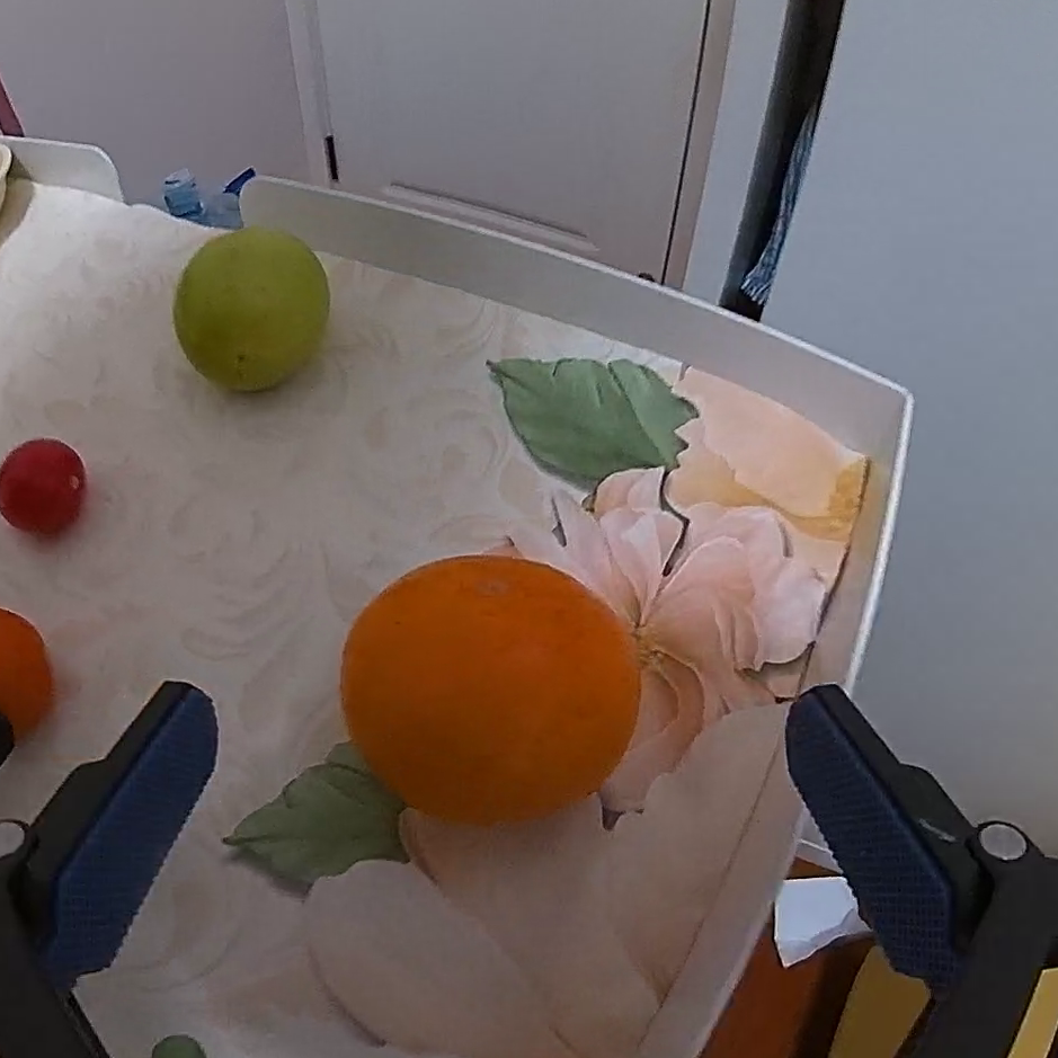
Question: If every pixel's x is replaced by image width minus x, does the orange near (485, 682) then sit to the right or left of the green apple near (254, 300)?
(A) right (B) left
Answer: B

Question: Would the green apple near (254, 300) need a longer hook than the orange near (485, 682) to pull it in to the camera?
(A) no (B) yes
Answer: B

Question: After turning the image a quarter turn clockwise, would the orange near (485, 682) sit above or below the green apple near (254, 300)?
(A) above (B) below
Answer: B

